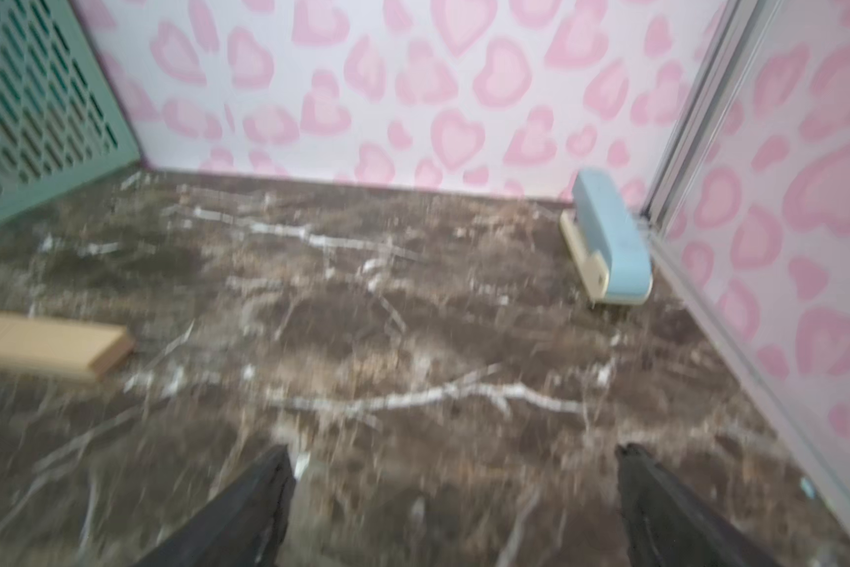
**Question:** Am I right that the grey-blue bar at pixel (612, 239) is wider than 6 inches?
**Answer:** no

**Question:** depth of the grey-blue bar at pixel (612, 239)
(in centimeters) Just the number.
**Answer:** 28.2

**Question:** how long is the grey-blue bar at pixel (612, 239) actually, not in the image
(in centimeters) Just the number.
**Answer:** 14.2

